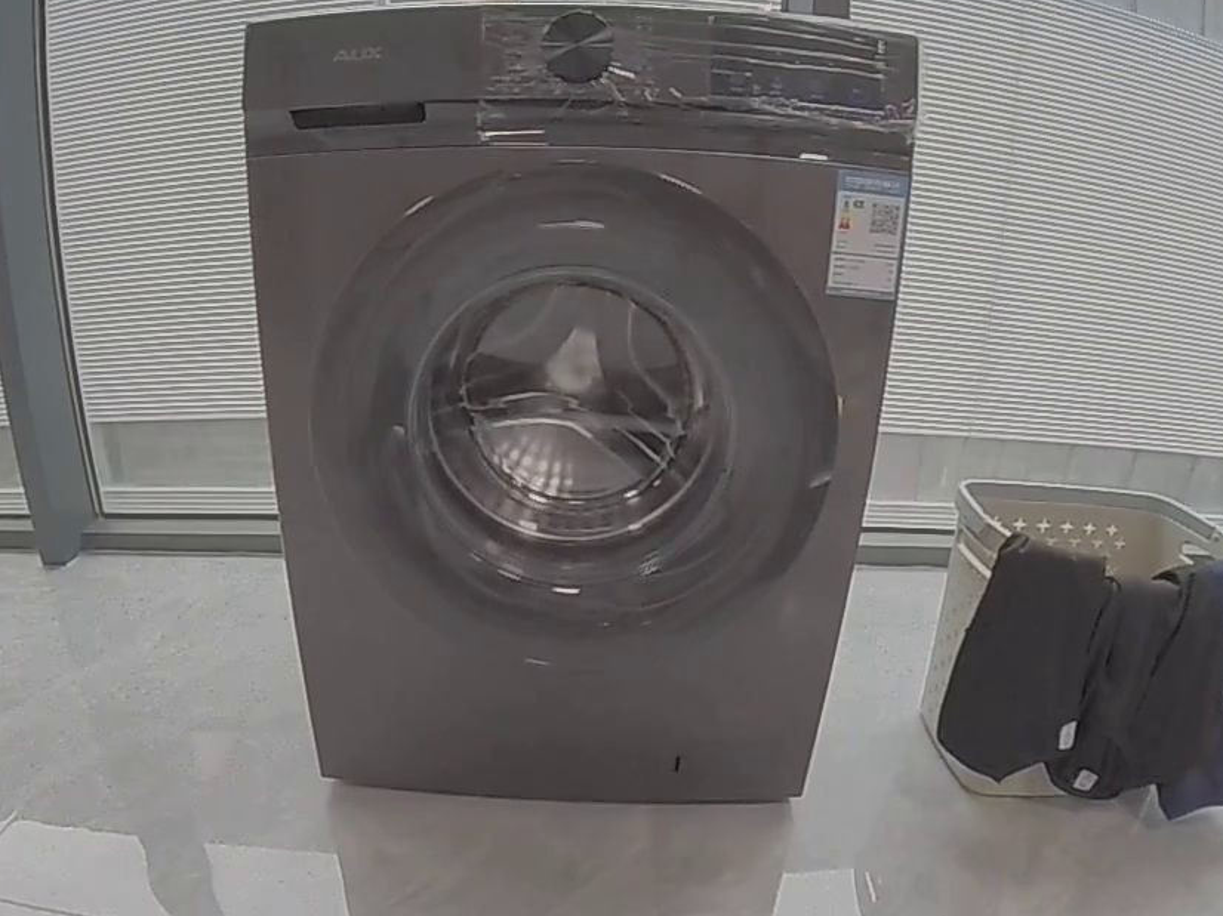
Q: Estimate the true distance between the washing machine at (572, 265) and the basket at (1143, 533). Round it.
A: 0.93 meters.
Q: Do you know how wide the washing machine at (572, 265) is? Round it.
A: 0.58 meters.
Q: Depth check: which is nearer the camera, the basket at (1143, 533) or the washing machine at (572, 265)?
A: The washing machine.
